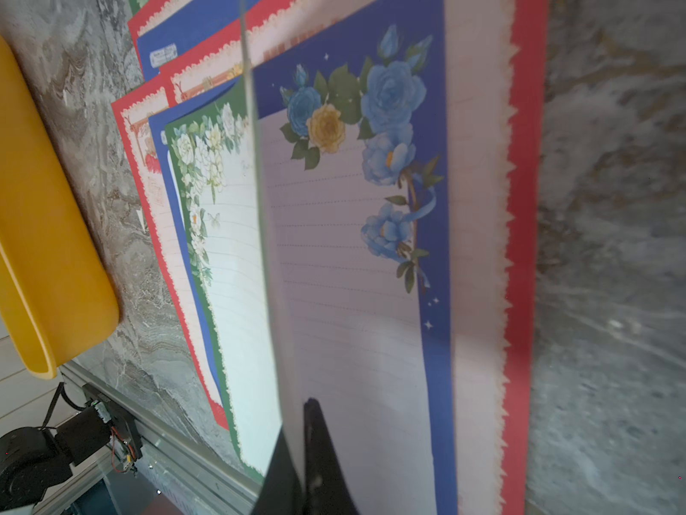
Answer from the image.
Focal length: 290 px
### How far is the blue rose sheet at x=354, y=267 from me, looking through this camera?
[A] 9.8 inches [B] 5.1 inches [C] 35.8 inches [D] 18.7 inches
[B] 5.1 inches

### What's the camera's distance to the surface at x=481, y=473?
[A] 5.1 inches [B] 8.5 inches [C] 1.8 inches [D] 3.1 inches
[A] 5.1 inches

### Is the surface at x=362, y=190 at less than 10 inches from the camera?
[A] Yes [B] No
[A] Yes

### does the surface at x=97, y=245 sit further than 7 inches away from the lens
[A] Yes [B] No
[A] Yes

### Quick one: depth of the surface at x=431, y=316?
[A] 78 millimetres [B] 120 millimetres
[B] 120 millimetres

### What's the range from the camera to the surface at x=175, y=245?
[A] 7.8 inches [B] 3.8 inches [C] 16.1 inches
[A] 7.8 inches

